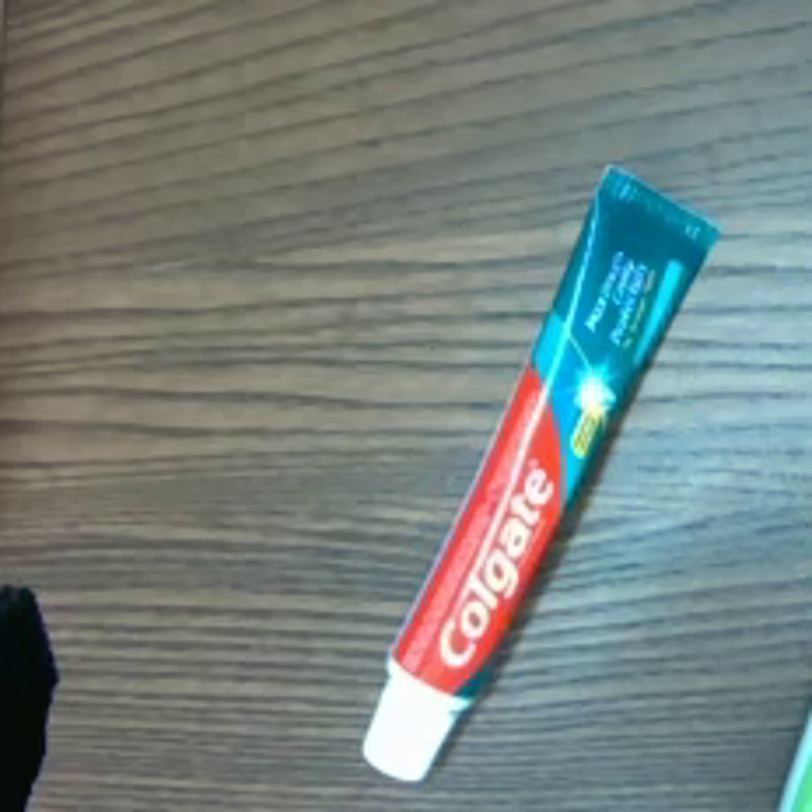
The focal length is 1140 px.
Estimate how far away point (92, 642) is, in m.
0.293
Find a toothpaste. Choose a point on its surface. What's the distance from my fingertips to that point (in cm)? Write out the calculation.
Where the fingertips would meet: at (568, 657), depth ≈ 9.5 cm
Toothpaste: at (638, 250), depth ≈ 26.8 cm
Forward = object depth - fingertip depth = 26.8 - 9.5 = 17.3 cm
Right of the fingertips ≈ 1.6 cm
Down from the fingertips ≈ -3.3 cm
Distance = sqrt(forward^2 + right^2 + down^2) = sqrt(17.3^2 + 1.6^2 + (-3.3)^2) = 17.7 cm
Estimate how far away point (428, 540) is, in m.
0.278
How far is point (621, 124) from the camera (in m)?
0.291
